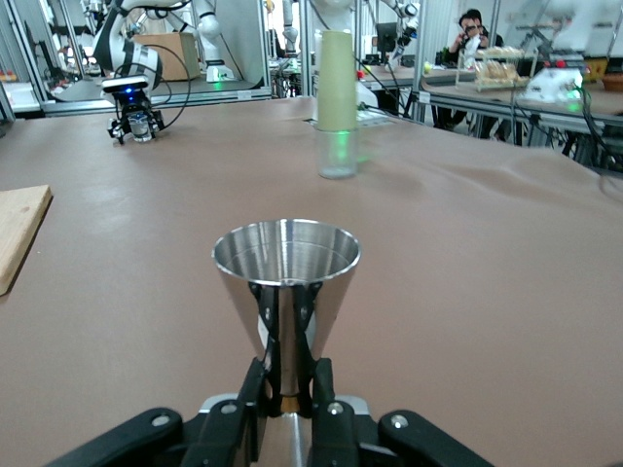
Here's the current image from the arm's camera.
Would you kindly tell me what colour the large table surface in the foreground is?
Brown
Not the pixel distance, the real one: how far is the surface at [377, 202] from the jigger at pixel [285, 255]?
approx. 434 mm
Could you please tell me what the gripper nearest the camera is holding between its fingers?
A shiny metal jigger
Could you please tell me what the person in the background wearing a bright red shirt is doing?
The person in the background is wearing dark clothing, not a bright red shirt, and is holding something up near their face.
